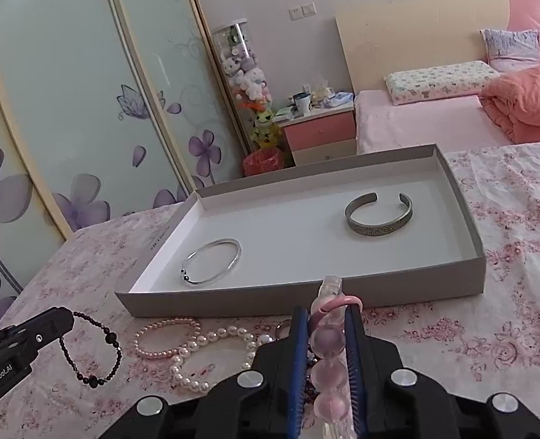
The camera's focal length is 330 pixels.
Query: What is the distance between the camera and the spot at <415, 430>?
Result: 0.05 m.
Query: The spot at <139, 76> — depth?
Result: 1.46 m.
Query: Depth order question: does the spot at <141, 55> come after the spot at <274, 100> going away from the camera? True or false?
Result: False.
Query: farther from camera: the spot at <393, 102> than the spot at <480, 265>? True or false?
Result: True.
Query: How far does the camera sit from the spot at <120, 23>?
Result: 1.32 m.
Query: How far is the spot at <415, 430> located from the spot at <480, 265>?
Result: 0.17 m.
Query: Please estimate how far the spot at <139, 76> lies from the spot at <393, 102>.
Result: 1.33 m.
Query: If I drew a straight line from the spot at <141, 55> to the spot at <274, 100>, how long would it be?
Result: 1.07 m.
